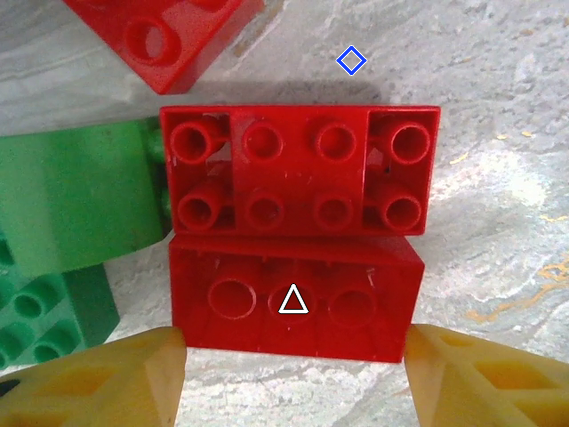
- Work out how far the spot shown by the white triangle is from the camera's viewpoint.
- 93mm
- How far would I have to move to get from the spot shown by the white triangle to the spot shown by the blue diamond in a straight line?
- 65mm
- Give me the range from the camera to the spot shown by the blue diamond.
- 91mm
